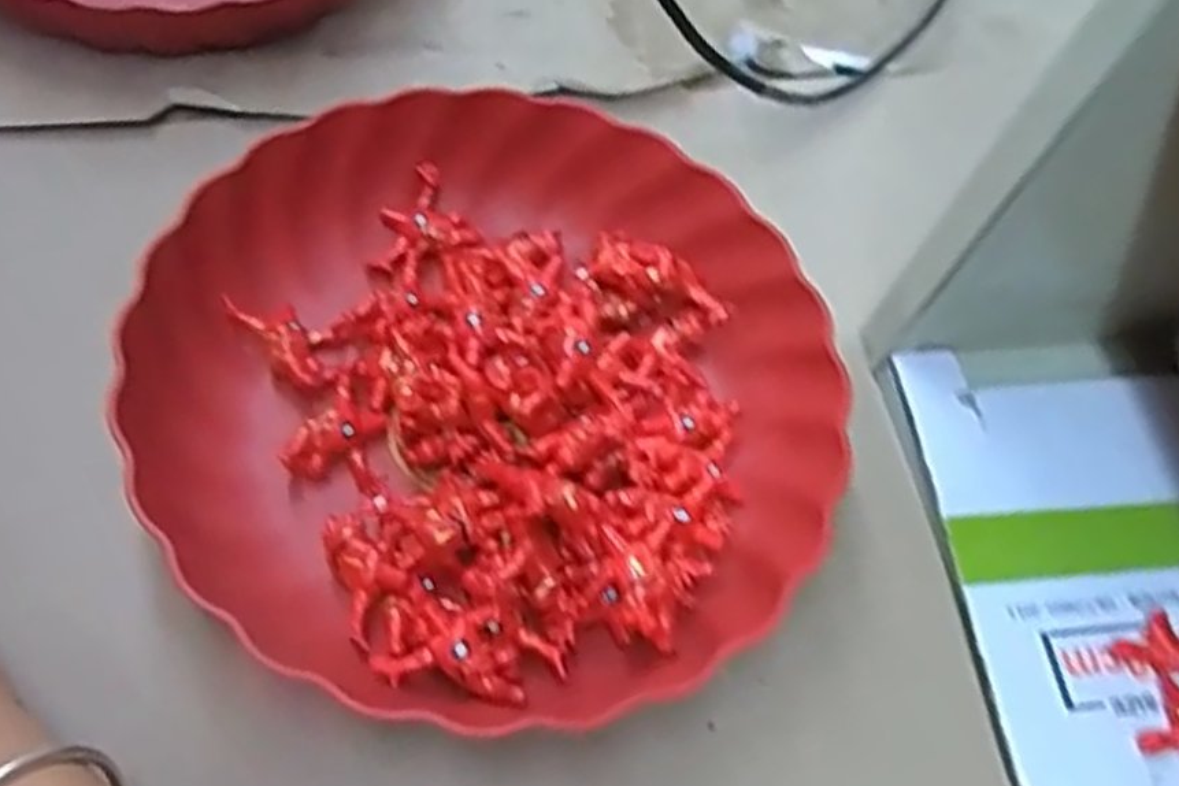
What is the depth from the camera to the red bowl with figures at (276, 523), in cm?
39.5
